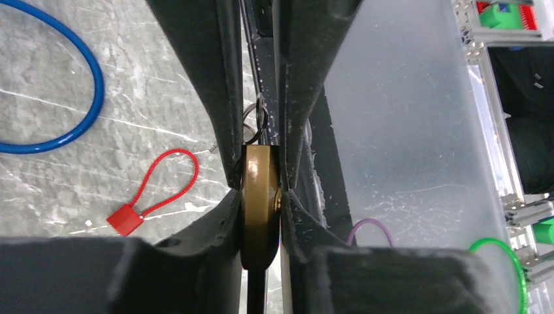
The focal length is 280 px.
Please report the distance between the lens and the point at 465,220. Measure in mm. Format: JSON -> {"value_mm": 571}
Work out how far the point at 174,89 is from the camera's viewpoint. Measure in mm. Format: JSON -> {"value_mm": 418}
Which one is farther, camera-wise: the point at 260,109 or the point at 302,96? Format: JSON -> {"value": "point at 260,109"}
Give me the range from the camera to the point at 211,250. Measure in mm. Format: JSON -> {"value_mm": 66}
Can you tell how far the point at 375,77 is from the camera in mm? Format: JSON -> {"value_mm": 544}
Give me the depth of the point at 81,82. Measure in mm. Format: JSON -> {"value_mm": 379}
